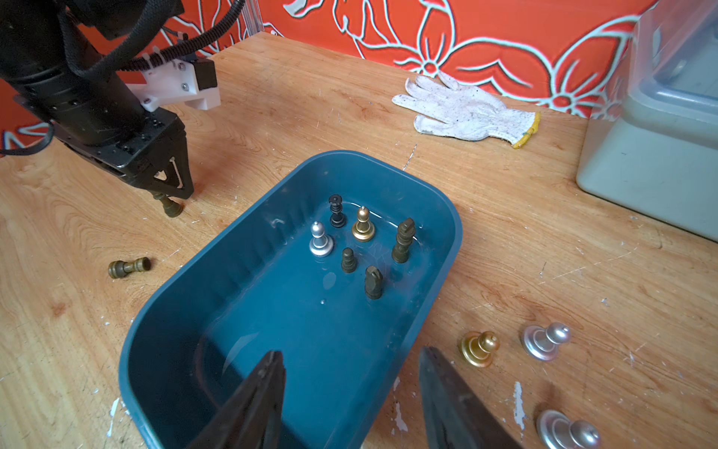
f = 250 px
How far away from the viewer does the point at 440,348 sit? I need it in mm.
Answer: 213 millimetres
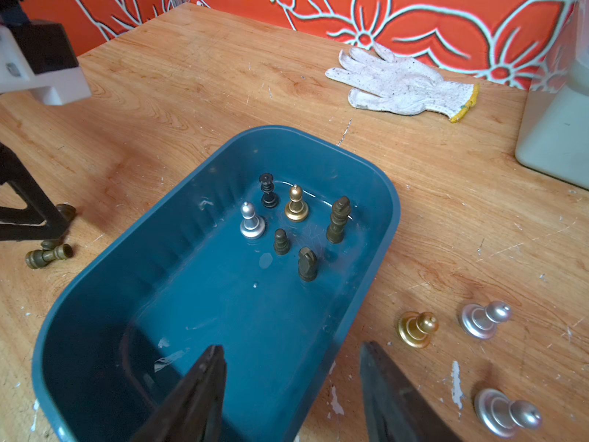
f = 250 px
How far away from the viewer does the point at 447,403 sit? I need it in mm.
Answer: 181 millimetres
